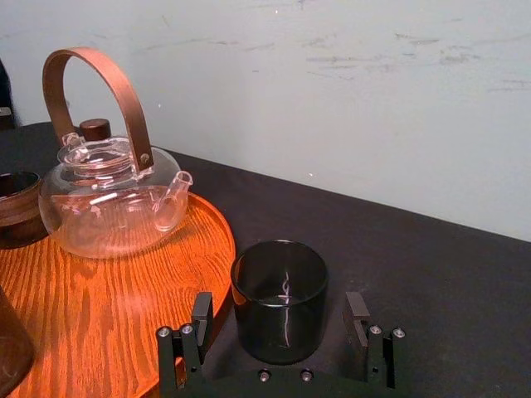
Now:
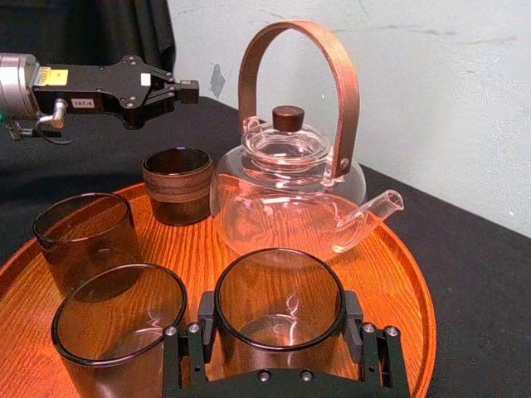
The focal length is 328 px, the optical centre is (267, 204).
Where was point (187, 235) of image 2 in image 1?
[29, 253]
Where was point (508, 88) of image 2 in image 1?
[281, 81]
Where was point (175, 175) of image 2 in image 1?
[2, 198]
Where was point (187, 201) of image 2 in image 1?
[21, 221]
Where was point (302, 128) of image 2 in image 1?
[111, 135]
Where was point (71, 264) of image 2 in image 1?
out of view
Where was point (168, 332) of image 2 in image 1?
on the gripper
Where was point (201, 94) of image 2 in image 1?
[48, 120]
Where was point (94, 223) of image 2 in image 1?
out of view
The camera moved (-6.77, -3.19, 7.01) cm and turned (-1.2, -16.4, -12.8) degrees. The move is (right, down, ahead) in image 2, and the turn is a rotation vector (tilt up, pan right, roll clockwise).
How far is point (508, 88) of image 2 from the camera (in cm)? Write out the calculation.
Match in image 1: (281, 81)
Lens distortion: small
With the camera's turn undone = (281, 81) rotated by (1.2, 16.4, 12.8) degrees = (409, 82)
Shift in x = 409 - 508 = -99 px
Pixels from centre = 409 - 267 = 142 px
Depth = (focal length * move right - pixels from centre * move ahead) / shift = (328 * (-6.77) - 142 * 7.01) / (-99) = (-2220.56 - 995.42) / (-99) = -3215.98 / (-99) = 32.5 cm
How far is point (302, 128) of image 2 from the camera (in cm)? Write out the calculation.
Match in image 1: (111, 135)
Lens distortion: small
With the camera's turn undone = (111, 135) rotated by (1.2, 16.4, 12.8) degrees = (231, 113)
Shift in x = 231 - 302 = -71 px
Pixels from centre = 231 - 267 = -36 px
Depth = (focal length * move right - pixels from centre * move ahead) / shift = (328 * (-6.77) - (-36) * 7.01) / (-71) = (-2220.56 - (-252.36)) / (-71) = -1968.2 / (-71) = 27.7 cm
